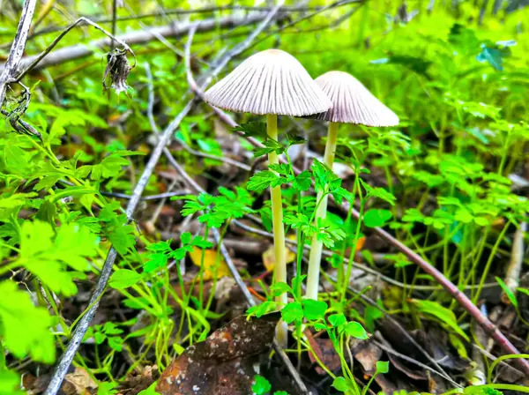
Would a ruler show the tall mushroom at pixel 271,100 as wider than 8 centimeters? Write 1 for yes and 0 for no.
0

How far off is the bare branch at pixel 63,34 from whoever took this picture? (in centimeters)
The depth is 17.3 centimeters.

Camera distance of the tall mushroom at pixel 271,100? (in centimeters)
I'd estimate 16.6 centimeters.

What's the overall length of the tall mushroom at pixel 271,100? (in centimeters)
Best guess, 9.1 centimeters.

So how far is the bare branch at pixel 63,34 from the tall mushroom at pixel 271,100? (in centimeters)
Roughly 6.8 centimeters in a straight line.

